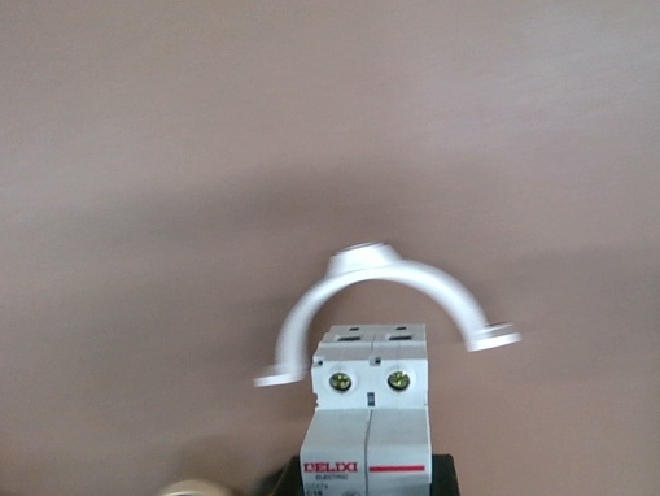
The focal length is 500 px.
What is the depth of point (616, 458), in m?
0.334
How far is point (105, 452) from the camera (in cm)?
34.6
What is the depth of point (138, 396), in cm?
33.2
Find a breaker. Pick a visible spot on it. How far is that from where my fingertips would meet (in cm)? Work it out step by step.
Where the fingertips would meet: pixel (370, 481), depth ≈ 16.4 cm
Breaker: pixel (367, 446), depth ≈ 14.0 cm
Ahead = object depth - fingertip depth = 14.0 - 16.4 = -2.4 cm
Right of the fingertips ≈ 0.1 cm
Down from the fingertips ≈ -1.8 cm
Total distance = √(ahead² + right² + down²) = √((-2.4)² + 0.1² + (-1.8)²) = 3.0 cm
